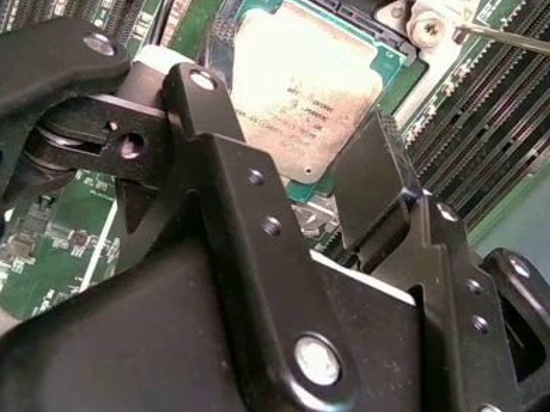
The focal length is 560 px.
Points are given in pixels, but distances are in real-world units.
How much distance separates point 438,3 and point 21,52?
0.10 meters

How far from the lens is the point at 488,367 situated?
84 mm

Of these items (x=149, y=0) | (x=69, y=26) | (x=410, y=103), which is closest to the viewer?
(x=69, y=26)

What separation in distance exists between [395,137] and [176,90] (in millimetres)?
62

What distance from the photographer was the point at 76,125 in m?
0.11

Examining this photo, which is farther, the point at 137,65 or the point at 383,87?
the point at 383,87

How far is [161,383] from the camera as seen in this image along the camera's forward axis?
0.06 m

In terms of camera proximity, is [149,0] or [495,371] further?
[149,0]

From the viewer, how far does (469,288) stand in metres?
0.10

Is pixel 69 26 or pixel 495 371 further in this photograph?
pixel 69 26

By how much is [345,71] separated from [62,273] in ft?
0.40

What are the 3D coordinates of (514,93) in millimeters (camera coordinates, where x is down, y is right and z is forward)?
(-32, 69, 161)

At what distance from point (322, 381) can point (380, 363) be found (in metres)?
0.02

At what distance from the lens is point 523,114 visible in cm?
16.7

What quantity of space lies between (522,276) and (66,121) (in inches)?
3.88

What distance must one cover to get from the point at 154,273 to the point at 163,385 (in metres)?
0.02

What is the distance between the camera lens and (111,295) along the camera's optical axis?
0.227 feet

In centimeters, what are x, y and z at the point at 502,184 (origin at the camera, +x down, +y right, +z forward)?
(-0.7, 7.3, 18.2)

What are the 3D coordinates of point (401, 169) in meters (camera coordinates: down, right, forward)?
(-0.009, 0.030, 0.133)

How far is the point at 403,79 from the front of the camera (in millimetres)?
157

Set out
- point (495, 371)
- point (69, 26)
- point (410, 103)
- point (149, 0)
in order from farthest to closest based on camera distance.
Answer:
1. point (410, 103)
2. point (149, 0)
3. point (69, 26)
4. point (495, 371)

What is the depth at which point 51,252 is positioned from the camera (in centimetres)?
19.0

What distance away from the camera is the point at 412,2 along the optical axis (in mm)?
142
